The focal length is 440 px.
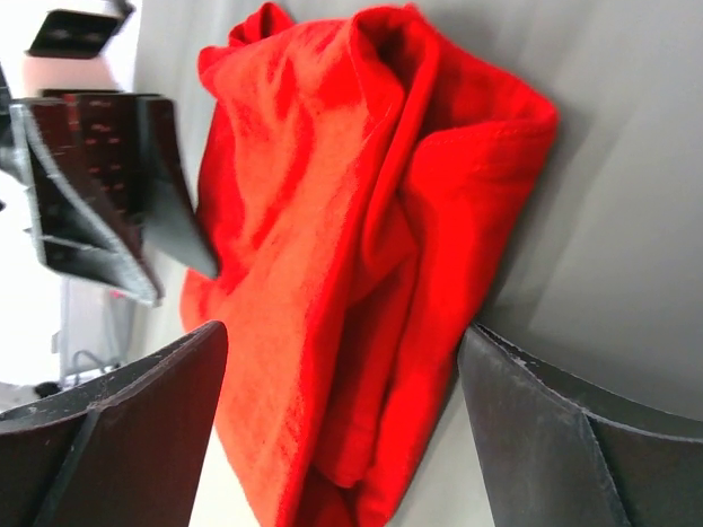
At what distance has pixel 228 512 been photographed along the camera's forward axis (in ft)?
1.105

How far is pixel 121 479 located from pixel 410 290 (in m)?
0.098

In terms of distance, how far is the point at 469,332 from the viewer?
13.7 centimetres

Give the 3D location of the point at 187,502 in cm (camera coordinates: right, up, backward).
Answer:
(-4.2, -6.1, -11.1)

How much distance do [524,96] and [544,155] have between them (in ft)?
0.065

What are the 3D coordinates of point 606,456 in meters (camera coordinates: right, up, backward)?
(0.038, -0.028, -0.064)

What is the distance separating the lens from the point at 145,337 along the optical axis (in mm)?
590

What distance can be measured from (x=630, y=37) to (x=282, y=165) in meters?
0.136

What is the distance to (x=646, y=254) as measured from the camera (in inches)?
4.19

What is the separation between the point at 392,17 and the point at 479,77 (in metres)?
0.032

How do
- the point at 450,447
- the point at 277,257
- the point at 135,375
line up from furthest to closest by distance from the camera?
the point at 277,257
the point at 450,447
the point at 135,375

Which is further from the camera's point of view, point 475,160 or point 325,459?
point 325,459

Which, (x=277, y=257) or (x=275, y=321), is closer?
(x=275, y=321)

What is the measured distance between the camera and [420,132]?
0.140 metres

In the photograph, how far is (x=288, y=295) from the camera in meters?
0.162

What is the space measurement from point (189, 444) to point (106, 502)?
0.038m

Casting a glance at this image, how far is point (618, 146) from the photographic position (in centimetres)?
11.2

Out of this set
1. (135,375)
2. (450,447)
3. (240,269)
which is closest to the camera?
(135,375)

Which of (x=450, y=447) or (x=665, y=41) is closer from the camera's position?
(x=665, y=41)

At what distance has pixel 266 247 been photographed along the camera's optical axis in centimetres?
21.6

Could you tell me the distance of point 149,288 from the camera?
0.252 m

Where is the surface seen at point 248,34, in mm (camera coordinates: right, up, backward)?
(-64, 143, -275)

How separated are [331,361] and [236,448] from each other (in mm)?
76
